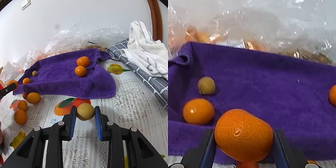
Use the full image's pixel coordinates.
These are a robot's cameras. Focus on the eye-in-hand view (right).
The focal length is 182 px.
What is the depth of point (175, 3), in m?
0.381
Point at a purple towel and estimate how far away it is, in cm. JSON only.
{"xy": [276, 89], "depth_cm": 30.5}
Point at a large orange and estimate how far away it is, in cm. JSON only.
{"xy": [244, 135], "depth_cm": 10.2}
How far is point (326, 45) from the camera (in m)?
0.352
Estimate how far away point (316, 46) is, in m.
0.370
